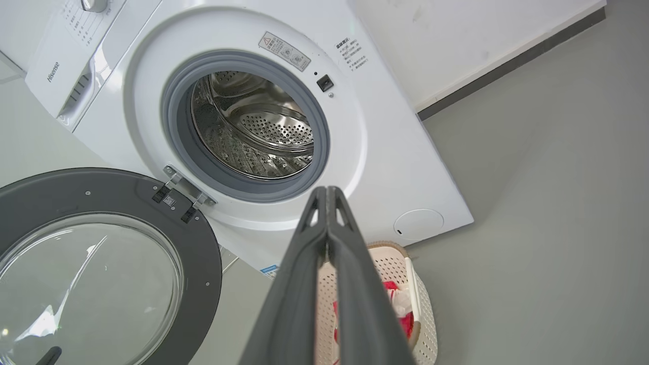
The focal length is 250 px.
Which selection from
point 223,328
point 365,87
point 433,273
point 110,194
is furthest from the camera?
point 223,328

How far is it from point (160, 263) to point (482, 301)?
66.7 cm

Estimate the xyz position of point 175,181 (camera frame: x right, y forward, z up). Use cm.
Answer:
(-34.7, 59.6, 0.0)

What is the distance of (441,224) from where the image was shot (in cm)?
60.3

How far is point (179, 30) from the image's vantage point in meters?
0.402

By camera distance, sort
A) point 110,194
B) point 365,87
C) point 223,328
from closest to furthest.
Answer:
point 365,87 < point 110,194 < point 223,328

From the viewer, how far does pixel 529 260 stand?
49.5 cm

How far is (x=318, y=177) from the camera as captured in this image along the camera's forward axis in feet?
1.863

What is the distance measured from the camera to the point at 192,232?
58.5 centimetres

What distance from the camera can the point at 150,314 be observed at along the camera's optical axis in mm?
500

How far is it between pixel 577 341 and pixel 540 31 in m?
0.960

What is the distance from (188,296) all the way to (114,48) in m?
0.502

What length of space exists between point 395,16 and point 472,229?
2.394 feet

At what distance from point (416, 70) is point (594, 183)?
65.4 centimetres

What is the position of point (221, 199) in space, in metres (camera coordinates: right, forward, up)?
(-0.256, 0.644, -0.047)

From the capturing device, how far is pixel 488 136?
78.5 cm

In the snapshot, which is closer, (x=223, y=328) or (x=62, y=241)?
(x=62, y=241)

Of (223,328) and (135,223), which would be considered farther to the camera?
(223,328)

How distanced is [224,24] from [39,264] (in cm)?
50.7

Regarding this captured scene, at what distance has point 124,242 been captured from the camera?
1.606ft

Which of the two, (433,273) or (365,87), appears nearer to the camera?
(365,87)

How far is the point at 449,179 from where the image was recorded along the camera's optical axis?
0.518m

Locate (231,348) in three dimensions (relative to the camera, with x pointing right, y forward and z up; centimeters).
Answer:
(-31.6, 87.5, -58.8)
